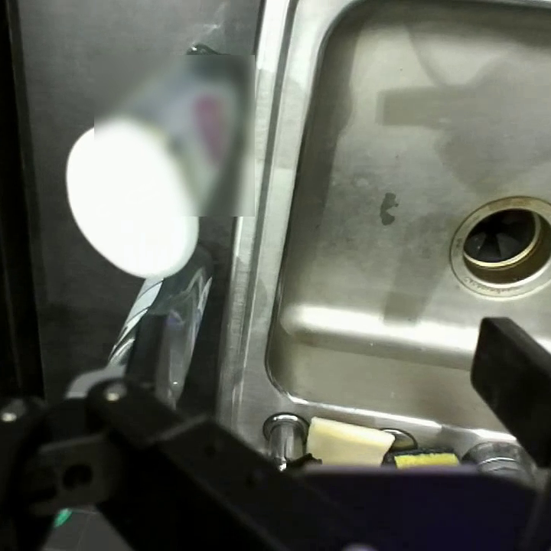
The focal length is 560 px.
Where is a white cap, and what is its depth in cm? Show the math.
Pixel: (132, 209)
Edge pixels: (94, 128), (168, 275)
Size in the image = √((168 - 94)² + (275 - 128)²) = 165 px
Actual size ≈ 6.8 cm
Depth = focal length × actual size / size in the image = 560 × 6.8 / 165 = 23.1 cm
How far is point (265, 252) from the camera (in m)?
0.473
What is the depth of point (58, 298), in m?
0.533
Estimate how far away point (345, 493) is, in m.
0.089
